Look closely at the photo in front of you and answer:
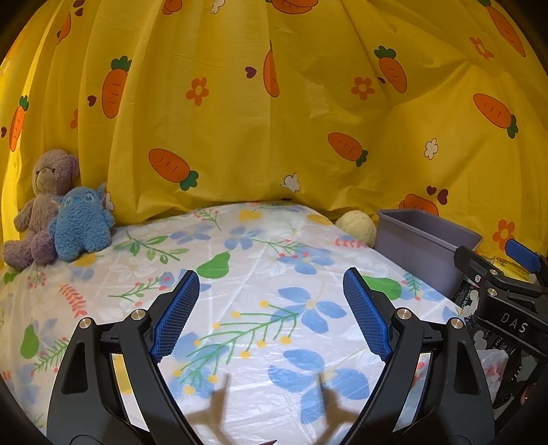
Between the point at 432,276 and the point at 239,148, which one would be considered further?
the point at 239,148

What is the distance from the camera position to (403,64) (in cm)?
38.9

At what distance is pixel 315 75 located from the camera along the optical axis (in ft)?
1.763

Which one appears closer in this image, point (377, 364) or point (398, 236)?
point (377, 364)

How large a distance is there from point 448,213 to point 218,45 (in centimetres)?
81.1

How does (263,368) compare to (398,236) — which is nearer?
(263,368)

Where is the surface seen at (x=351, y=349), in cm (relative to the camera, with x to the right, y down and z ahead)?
(9.4, 15.4, 19.7)

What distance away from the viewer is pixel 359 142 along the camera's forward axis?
0.636 metres

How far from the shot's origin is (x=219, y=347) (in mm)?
202

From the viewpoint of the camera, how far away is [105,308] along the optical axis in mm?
225

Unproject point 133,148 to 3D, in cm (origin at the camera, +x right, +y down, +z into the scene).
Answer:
(-32.5, -16.5, 39.4)

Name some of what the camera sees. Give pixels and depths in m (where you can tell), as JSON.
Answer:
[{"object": "crumpled white wrapper", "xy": [493, 368]}, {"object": "floral cover", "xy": [260, 260], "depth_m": 0.380}]

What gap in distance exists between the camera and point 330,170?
2.169ft

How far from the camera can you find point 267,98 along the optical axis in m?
0.441

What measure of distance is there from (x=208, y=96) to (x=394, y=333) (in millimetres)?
578

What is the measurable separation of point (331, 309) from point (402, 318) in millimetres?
220

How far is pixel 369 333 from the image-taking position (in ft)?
0.242

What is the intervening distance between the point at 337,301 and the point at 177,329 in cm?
25.6
